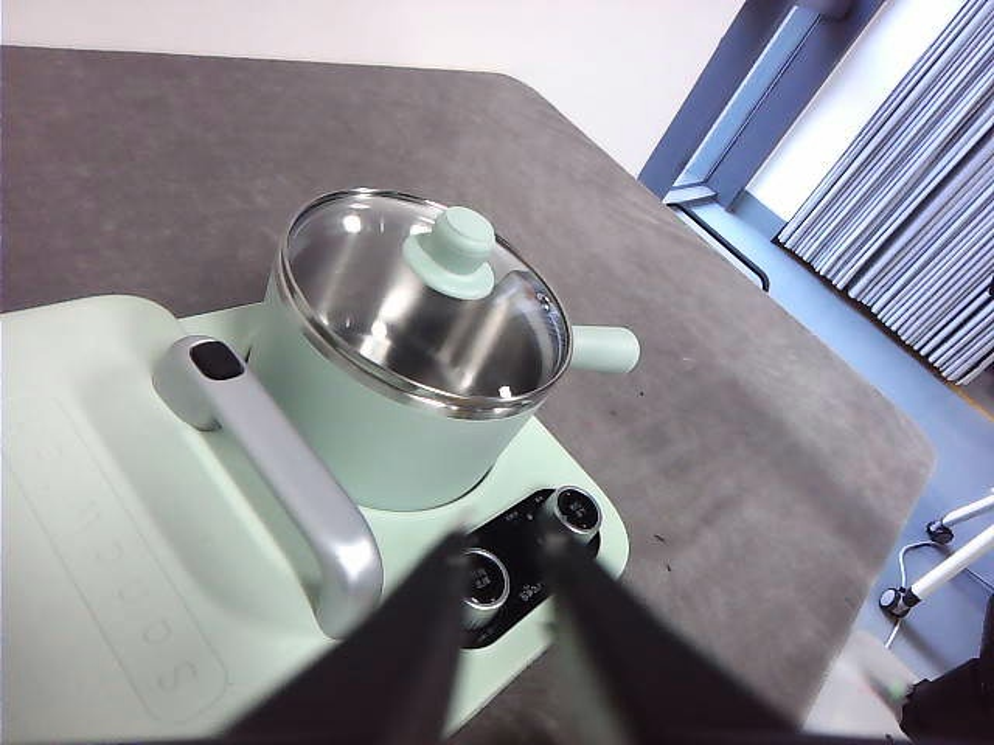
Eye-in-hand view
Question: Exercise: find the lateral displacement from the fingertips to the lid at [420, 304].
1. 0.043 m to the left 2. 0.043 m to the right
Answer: 1

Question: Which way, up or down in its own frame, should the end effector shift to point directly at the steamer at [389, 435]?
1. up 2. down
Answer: 2

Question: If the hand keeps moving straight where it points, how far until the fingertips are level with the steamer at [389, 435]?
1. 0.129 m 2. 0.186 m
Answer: 2

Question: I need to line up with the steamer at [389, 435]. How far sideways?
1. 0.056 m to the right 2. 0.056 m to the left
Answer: 2

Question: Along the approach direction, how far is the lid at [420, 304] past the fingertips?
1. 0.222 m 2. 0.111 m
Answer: 1

